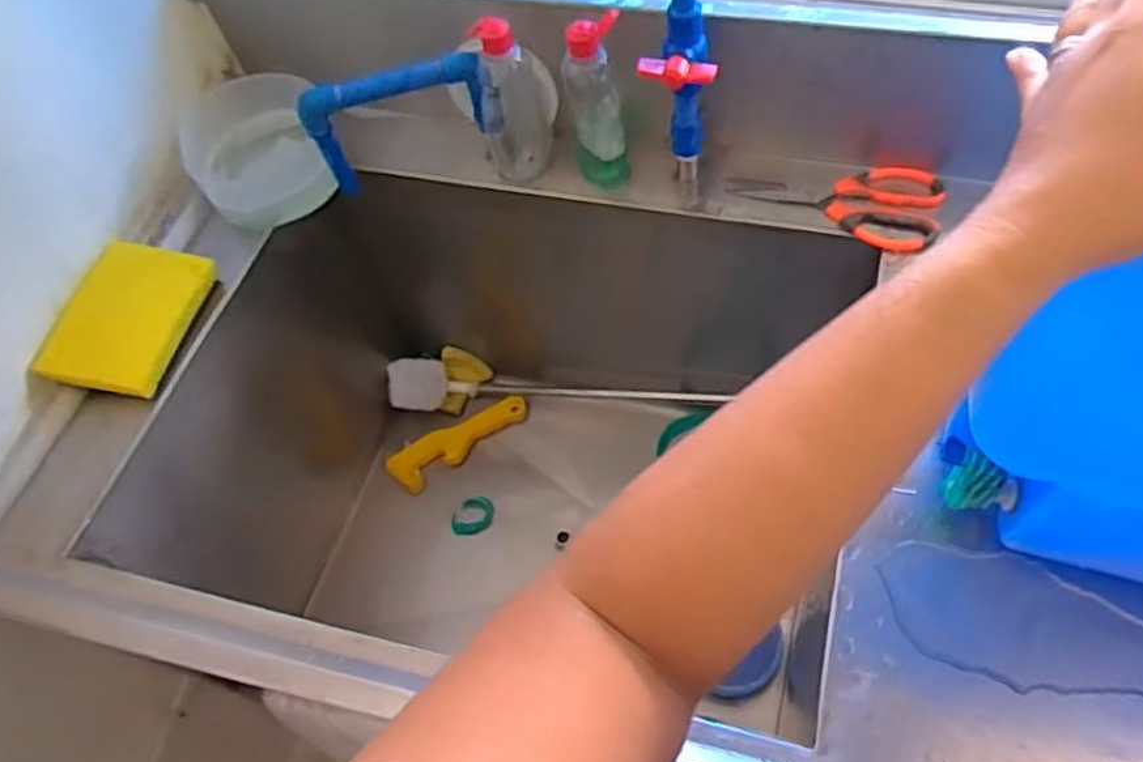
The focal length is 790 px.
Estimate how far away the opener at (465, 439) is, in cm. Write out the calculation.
Edges: (395, 481), (521, 395)
Physical size ≈ 20.6 cm
Apparent size = sqrt((521 - 395)^2 + (481 - 395)^2) = 153 px
Depth = focal length * physical size / apparent size = 790 * 20.6 / 153 = 106.4 cm
